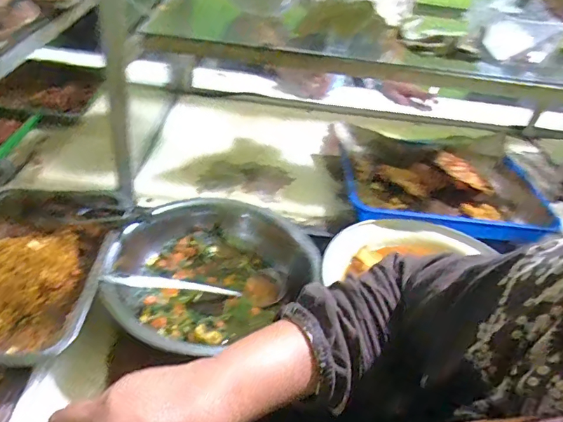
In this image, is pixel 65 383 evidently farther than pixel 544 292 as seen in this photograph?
Yes

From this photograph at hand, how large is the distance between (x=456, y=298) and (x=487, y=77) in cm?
52.2

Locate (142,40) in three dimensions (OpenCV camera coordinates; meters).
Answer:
(-0.212, -0.261, 0.670)

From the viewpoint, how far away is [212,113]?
104.1cm

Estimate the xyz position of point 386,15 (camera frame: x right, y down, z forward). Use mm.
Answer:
(171, -319, 742)

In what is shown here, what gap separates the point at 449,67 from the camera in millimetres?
735

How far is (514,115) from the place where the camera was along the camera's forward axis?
135.6cm

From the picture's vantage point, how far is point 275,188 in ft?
2.75

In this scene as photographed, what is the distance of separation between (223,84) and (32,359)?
1001mm

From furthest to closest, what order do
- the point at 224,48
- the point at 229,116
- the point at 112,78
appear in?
1. the point at 229,116
2. the point at 224,48
3. the point at 112,78

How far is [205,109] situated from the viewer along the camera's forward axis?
104.3 centimetres

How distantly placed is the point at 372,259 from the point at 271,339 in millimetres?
395

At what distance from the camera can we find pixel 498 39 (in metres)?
0.83

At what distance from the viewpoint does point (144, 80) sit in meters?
1.10

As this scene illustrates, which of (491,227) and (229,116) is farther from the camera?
(229,116)

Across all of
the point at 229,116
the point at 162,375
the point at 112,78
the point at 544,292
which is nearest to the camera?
the point at 544,292

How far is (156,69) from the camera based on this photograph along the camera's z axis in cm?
109.6

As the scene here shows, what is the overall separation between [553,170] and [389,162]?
40.4 centimetres

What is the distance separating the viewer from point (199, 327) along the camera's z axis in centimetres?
59.8

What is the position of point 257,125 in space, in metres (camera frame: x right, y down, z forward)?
(-0.057, -0.202, 1.052)

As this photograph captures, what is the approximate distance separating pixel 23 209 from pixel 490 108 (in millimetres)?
1262

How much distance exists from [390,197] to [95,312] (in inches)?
21.74

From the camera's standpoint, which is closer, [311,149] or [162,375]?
[162,375]
